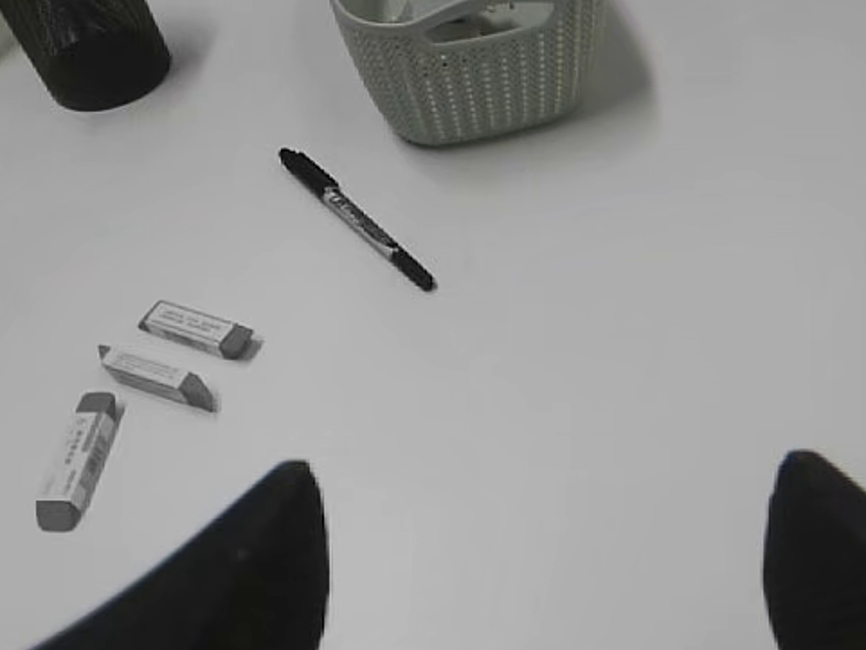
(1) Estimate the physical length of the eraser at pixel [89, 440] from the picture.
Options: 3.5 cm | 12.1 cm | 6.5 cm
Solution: 6.5 cm
